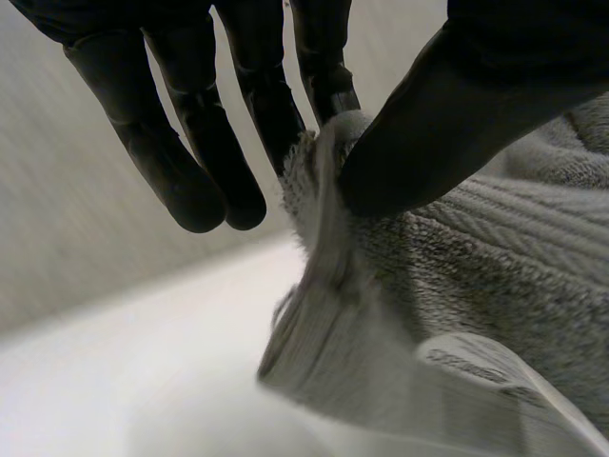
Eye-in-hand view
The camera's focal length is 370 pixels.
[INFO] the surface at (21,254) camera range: 20 in
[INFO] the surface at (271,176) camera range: 26 in
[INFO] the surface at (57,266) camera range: 21 in
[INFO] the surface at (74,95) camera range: 20 in
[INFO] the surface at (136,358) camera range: 15 in
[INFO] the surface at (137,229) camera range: 23 in
